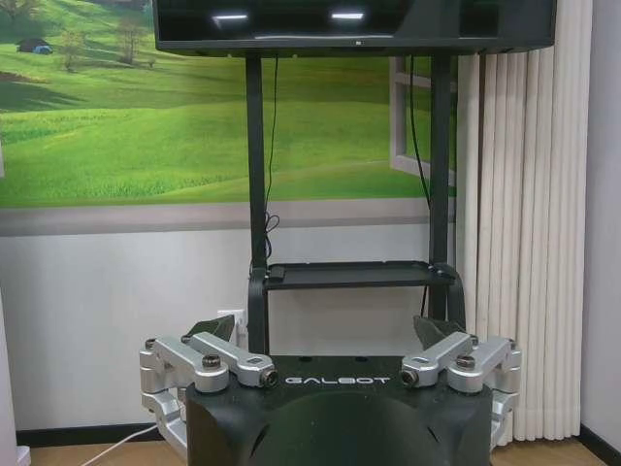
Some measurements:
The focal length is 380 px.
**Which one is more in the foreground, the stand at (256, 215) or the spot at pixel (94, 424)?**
the stand at (256, 215)

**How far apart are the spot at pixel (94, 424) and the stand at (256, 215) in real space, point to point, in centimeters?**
roughly 88.4 centimeters

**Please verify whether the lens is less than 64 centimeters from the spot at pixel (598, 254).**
no

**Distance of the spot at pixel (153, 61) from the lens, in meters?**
roughly 1.105 meters

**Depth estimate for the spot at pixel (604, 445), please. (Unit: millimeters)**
roughly 1108 millimeters

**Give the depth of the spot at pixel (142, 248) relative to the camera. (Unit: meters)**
roughly 1.167 meters

